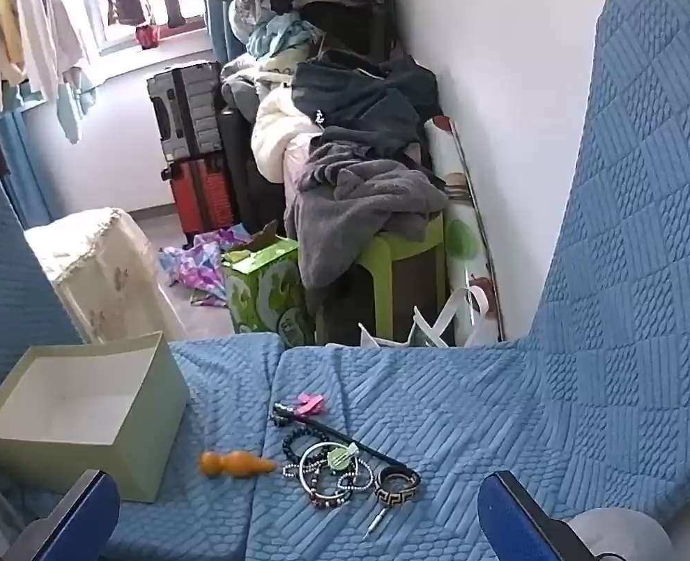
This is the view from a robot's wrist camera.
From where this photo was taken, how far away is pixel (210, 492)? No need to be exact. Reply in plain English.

The camera is separated from pixel (210, 492) by 40 centimetres.

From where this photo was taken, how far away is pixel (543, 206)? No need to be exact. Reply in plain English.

The camera is separated from pixel (543, 206) by 68 centimetres.

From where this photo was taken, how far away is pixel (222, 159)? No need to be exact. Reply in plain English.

The camera is separated from pixel (222, 159) by 166 centimetres.

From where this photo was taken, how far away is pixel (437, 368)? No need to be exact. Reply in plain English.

The camera is separated from pixel (437, 368) by 57 centimetres.

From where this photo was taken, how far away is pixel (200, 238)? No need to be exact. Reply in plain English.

The camera is separated from pixel (200, 238) by 168 centimetres.

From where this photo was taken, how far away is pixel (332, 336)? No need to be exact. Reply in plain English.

The camera is separated from pixel (332, 336) by 112 centimetres.

